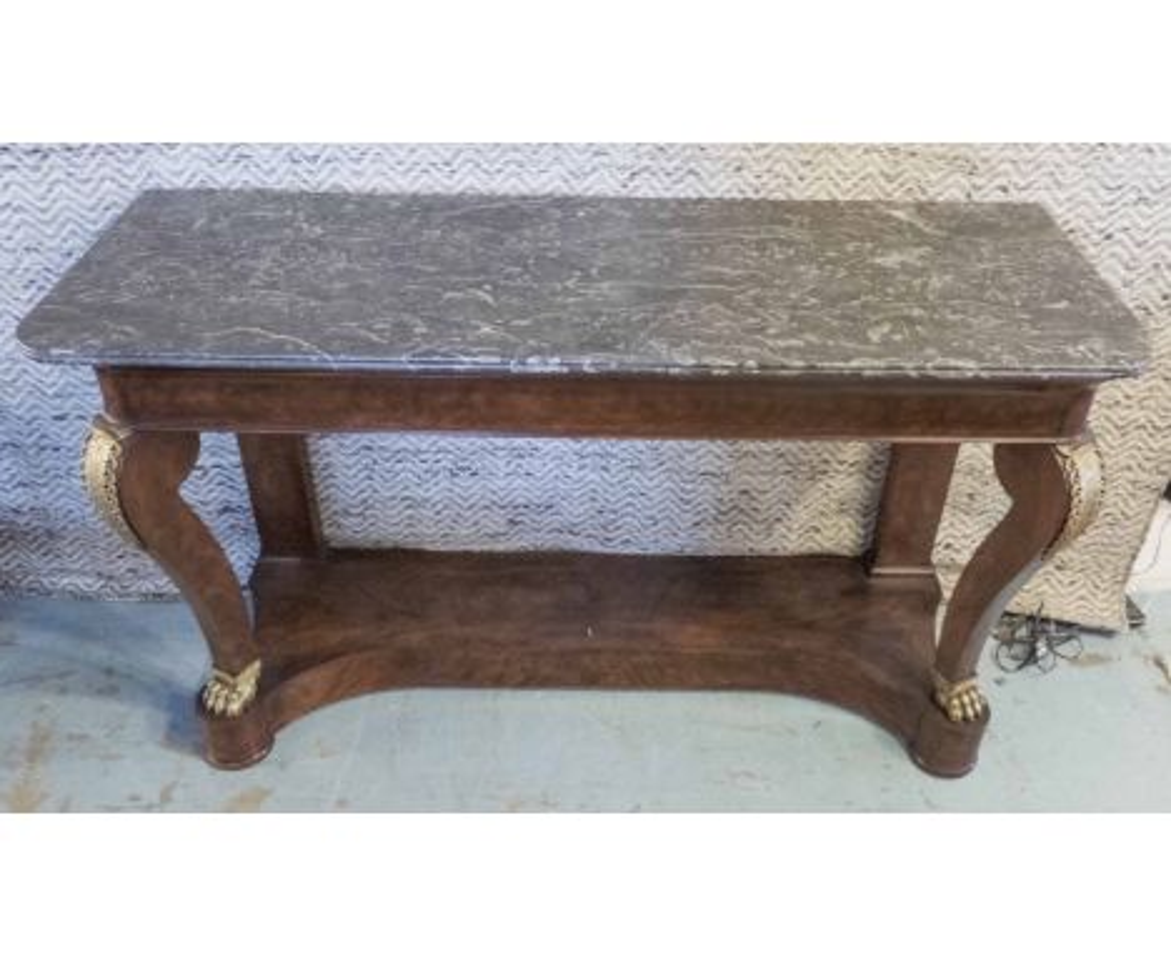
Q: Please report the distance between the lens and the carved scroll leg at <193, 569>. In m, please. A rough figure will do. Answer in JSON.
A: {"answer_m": 2.46}
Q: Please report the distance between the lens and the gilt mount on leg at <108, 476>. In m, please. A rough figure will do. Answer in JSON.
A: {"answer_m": 2.26}
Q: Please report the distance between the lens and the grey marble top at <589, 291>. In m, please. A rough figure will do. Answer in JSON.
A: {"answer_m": 2.28}
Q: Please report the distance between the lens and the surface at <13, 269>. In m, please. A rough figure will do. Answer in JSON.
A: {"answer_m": 2.66}
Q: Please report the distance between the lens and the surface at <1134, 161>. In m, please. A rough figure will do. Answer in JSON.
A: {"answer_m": 2.51}
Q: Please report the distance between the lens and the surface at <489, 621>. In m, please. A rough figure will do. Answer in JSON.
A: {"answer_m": 2.84}
